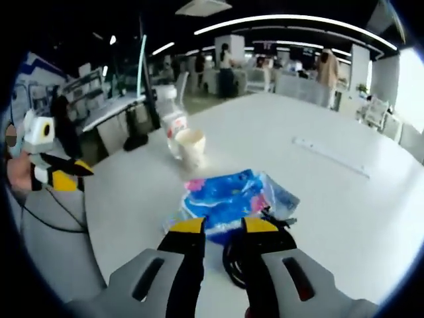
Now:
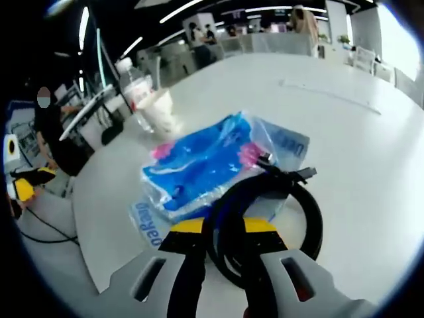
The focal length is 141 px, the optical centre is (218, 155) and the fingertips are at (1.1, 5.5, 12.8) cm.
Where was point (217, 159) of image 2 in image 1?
[236, 203]
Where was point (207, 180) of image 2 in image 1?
[226, 215]
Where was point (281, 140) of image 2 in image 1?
[280, 198]
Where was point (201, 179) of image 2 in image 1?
[222, 214]
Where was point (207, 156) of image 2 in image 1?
[231, 200]
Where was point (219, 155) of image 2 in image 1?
[238, 201]
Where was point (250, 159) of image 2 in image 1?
[257, 207]
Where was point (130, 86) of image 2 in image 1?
[171, 116]
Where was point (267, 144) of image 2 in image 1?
[271, 199]
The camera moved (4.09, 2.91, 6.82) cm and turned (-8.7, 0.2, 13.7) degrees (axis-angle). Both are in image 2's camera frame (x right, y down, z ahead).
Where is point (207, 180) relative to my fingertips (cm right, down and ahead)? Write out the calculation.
Match in image 1: (226, 215)
Lens distortion: too large to triangulate
Estimated depth ≈ 14.1 cm
Right of the camera = (x − centre x) × depth / focal length = (207 − 218) × 14.1 / 141 = -1.1 cm
Down from the camera = (y − centre y) × depth / focal length = (180 − 155) × 14.1 / 141 = 2.5 cm
From the fingertips = (right, down, depth) − fingertips = (-1.1, 2.5, 14.1) − (1.1, 5.5, 12.8) = (-2.2, -3.0, 1.3) cm
Between the fingers? no
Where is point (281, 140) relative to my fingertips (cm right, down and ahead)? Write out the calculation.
Match in image 1: (280, 198)
Lens distortion: too large to triangulate
Estimated depth ≈ 14.5 cm
Right of the camera ≈ 7.0 cm
Down from the camera ≈ -1.6 cm
From the fingertips = (right, down, depth) − fingertips = (7.0, -1.6, 14.5) − (1.1, 5.5, 12.8) = (5.9, -7.1, 1.7) cm
Between the fingers? no
